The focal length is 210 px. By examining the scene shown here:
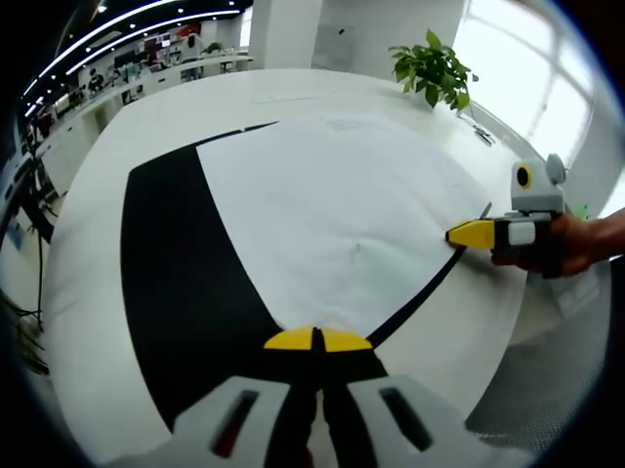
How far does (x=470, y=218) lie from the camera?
0.674 feet

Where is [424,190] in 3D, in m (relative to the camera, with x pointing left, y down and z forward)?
(-0.134, -0.053, 0.223)

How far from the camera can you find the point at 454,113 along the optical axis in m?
0.908

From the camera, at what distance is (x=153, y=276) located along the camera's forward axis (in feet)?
0.407

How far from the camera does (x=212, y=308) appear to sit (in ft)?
0.397

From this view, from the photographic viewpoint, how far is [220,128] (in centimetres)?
27.8

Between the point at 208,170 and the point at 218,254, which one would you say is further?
the point at 208,170

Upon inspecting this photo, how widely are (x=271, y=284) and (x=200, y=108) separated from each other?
0.434m

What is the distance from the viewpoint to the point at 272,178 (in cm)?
20.4

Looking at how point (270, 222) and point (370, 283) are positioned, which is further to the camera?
point (270, 222)

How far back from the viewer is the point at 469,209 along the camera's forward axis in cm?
21.8

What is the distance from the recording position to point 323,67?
2619 mm

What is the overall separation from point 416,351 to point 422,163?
0.260 meters

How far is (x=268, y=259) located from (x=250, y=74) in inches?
34.24

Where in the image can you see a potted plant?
[432, 68]

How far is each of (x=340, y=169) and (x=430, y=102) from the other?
71.4 centimetres

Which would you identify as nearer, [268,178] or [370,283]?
[370,283]

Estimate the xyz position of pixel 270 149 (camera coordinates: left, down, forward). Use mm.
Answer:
(55, -105, 238)
